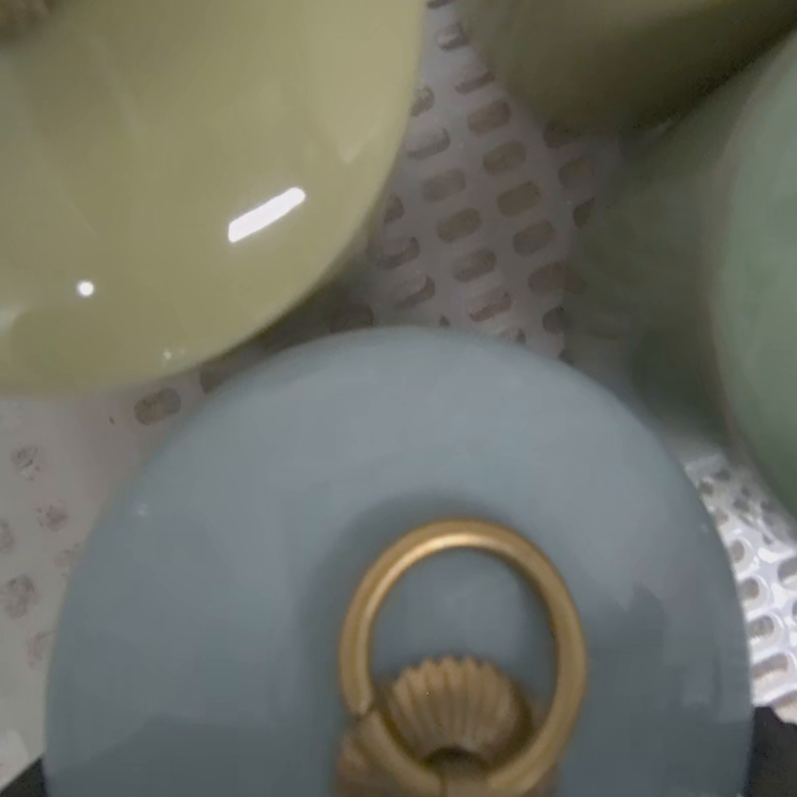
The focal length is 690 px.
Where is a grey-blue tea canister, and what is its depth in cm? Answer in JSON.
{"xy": [402, 712], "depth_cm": 6.7}
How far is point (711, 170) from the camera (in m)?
0.091
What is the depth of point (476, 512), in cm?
7.4
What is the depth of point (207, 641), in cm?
7.1
